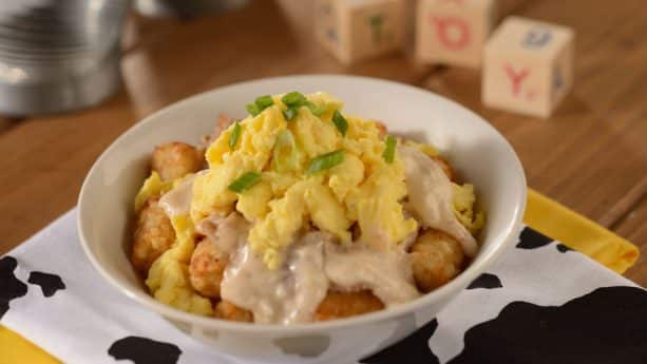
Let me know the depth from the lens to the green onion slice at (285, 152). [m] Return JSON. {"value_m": 0.521}
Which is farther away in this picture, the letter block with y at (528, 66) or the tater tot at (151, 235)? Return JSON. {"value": "letter block with y"}
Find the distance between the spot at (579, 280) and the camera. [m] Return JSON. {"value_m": 0.573}
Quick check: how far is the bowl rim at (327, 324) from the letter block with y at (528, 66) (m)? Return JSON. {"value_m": 0.277}
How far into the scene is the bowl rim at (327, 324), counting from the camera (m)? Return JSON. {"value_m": 0.483}
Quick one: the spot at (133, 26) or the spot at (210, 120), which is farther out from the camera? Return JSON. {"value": "spot at (133, 26)"}
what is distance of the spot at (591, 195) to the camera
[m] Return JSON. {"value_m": 0.648}
